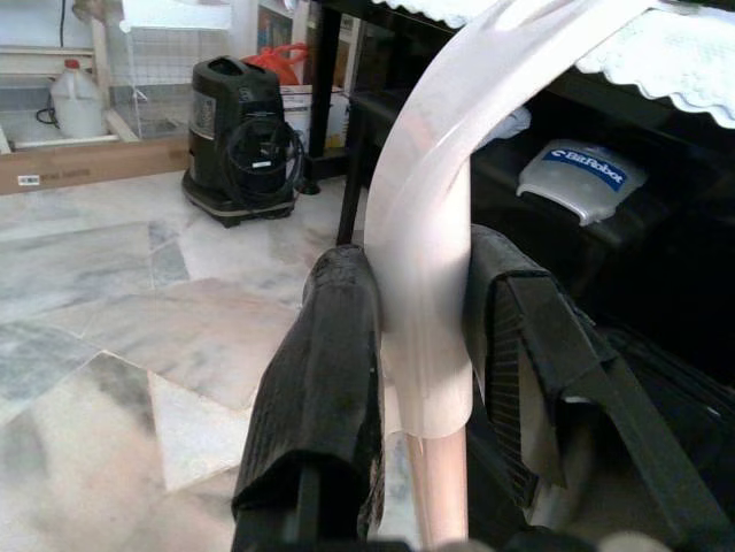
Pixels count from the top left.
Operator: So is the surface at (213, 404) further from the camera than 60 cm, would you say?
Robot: yes
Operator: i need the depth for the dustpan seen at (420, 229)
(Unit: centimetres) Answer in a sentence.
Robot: Its depth is about 7.8 cm.
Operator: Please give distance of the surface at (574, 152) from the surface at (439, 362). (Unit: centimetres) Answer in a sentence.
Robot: It's about 90.6 cm.
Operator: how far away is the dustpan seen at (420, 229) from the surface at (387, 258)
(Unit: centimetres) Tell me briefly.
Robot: 0.9 cm or so.
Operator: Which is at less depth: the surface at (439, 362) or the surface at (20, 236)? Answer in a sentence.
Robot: It's the surface at (439, 362).
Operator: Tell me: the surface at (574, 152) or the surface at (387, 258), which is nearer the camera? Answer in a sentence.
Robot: The surface at (387, 258) is the nearer one.
